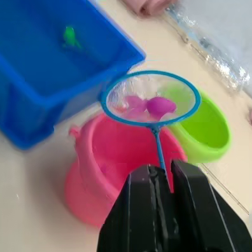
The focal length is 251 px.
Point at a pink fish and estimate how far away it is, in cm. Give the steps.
Position in the image: (161, 107)
Edges: (150, 112), (170, 100)
Size in pixels = sqrt((170 - 150)**2 + (112 - 100)**2) = 23 px
Real size ~ 1.8 cm
Depth = focal length * real size / size in pixels = 251 * 1.8 / 23 = 19.6 cm
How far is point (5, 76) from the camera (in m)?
0.223
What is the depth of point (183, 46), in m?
0.666
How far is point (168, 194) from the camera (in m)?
0.072
